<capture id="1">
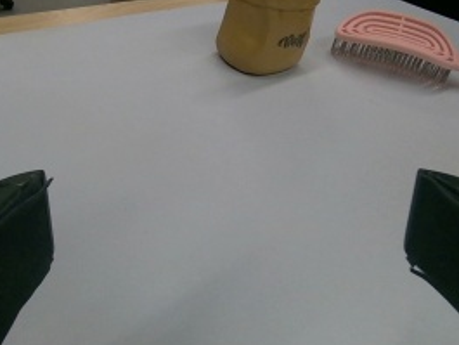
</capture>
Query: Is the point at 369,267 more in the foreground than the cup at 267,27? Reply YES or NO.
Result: YES
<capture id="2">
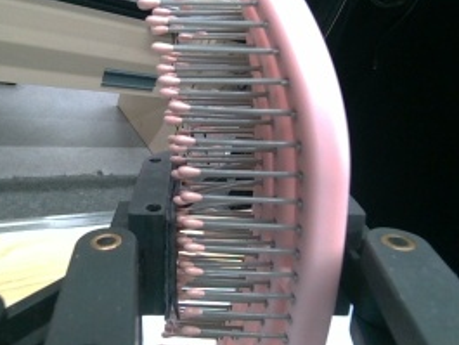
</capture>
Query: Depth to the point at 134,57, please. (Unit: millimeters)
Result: 1310
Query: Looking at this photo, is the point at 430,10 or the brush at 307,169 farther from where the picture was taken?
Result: point at 430,10
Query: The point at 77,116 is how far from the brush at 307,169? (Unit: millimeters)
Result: 1833
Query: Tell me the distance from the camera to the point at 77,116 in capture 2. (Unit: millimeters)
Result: 1731
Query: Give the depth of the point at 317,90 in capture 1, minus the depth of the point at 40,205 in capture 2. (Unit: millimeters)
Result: -849
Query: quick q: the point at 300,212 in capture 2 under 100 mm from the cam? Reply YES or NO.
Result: YES
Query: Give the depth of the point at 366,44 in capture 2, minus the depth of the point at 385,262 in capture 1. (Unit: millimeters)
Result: 1096
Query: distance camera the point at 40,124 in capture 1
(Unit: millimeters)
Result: 239
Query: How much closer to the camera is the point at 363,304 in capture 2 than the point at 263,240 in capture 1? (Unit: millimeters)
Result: 123
